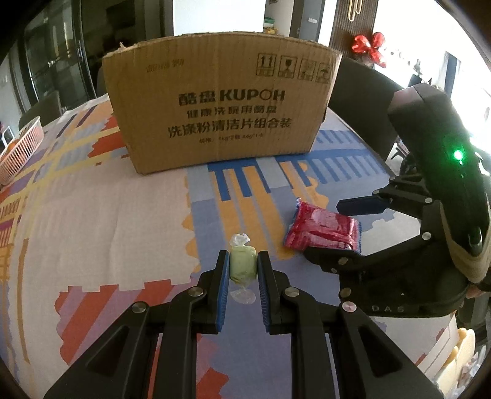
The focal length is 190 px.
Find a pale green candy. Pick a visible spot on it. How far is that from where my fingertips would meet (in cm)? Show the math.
Where the fingertips would meet: pixel (242, 257), depth: about 13.1 cm
Pale green candy: pixel (242, 255), depth: about 11.6 cm
Forward = object depth - fingertip depth = 11.6 - 13.1 = -1.5 cm
Right of the fingertips: about 0.0 cm
Down from the fingertips: about -0.5 cm
Total distance = sqrt(forward^2 + right^2 + down^2) = sqrt((-1.5)^2 + 0.0^2 + (-0.5)^2) = 1.6 cm
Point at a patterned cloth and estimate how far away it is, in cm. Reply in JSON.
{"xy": [94, 237], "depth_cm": 15.8}
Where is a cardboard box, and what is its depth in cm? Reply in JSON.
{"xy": [205, 97], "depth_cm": 14.8}
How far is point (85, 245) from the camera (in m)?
0.151
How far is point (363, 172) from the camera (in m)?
0.240
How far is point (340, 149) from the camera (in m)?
0.265
